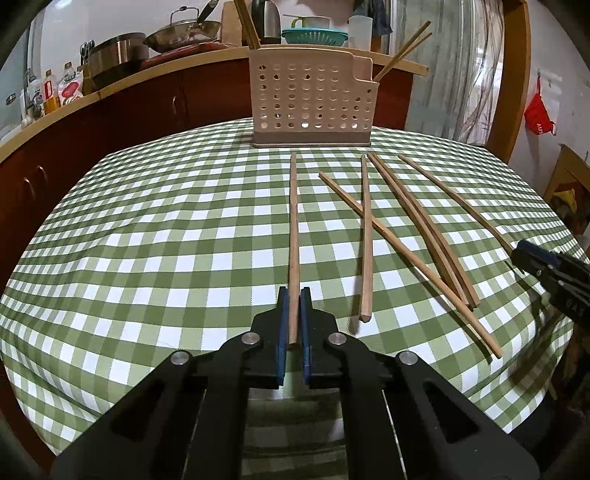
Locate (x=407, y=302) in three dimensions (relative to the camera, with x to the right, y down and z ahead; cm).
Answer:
(7.3, 4.2, 13.1)

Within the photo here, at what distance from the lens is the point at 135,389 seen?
46 mm

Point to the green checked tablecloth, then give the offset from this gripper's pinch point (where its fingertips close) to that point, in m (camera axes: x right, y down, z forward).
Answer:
(148, 240), offset (-0.126, -0.033, 0.036)

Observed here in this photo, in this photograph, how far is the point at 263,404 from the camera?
0.285 ft

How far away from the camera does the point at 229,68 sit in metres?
0.510

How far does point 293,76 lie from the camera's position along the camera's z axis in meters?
0.240

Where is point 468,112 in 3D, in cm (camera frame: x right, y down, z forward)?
(146.5, -106.1, 126.8)

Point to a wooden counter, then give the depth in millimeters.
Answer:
(149,73), 457 millimeters

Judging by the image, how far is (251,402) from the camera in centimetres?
8.7

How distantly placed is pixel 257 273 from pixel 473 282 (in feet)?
0.554

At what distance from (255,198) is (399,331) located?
0.544 ft

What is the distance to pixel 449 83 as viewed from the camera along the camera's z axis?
110.0 cm

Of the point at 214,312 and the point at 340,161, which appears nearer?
the point at 214,312

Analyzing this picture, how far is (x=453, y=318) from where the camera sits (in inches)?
4.65

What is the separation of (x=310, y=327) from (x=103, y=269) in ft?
0.581

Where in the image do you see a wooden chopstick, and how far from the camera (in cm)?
(294, 221), 18.0 cm

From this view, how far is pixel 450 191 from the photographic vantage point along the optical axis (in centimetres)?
23.0

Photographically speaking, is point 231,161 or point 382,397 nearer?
point 382,397

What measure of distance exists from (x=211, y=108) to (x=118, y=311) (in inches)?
26.46

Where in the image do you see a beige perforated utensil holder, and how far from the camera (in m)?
(313, 99), 0.264 m

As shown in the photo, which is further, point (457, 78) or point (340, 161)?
point (457, 78)
